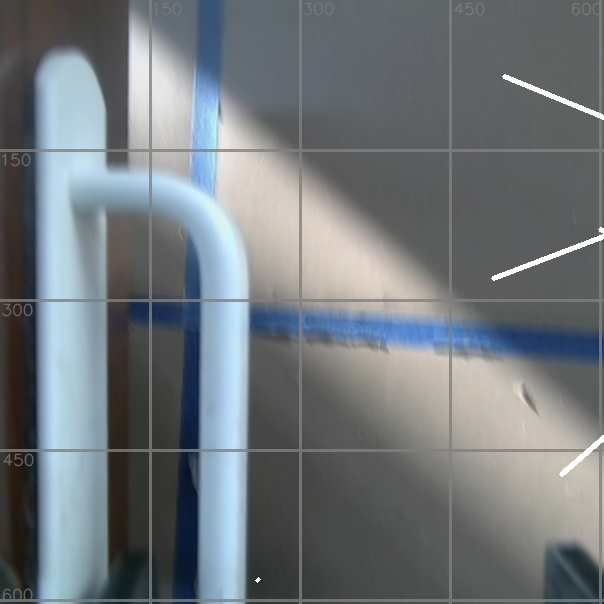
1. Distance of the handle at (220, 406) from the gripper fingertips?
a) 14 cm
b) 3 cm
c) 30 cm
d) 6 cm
d
